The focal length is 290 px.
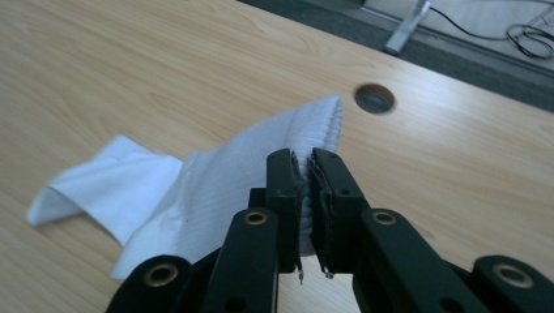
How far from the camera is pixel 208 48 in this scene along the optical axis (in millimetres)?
368

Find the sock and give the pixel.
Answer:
(196, 196)

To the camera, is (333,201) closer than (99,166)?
Yes

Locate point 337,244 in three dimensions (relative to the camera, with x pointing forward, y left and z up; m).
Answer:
(0.076, -0.016, -0.024)

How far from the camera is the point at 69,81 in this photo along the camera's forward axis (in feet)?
1.085

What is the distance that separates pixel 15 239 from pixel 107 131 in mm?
121

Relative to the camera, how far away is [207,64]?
35.3cm

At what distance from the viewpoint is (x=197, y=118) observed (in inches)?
12.20

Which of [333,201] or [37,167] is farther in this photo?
[37,167]

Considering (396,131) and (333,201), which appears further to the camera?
(396,131)

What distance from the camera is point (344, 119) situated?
12.48 inches

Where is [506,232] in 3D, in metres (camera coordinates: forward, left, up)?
(0.256, -0.209, -0.070)

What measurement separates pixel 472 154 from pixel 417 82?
108mm

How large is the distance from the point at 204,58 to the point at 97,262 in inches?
10.00

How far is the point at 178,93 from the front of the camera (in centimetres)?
32.7

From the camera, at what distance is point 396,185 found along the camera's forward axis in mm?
276

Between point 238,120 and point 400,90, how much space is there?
19.8 cm

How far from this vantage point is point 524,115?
0.329m
